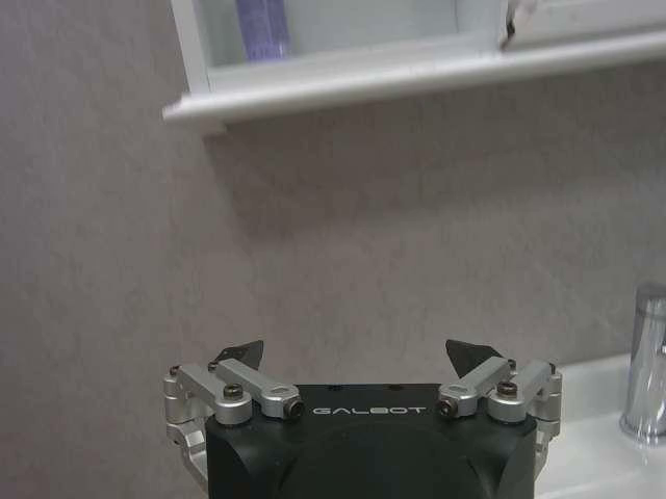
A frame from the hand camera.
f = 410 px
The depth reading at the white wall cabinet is 0.443 meters.
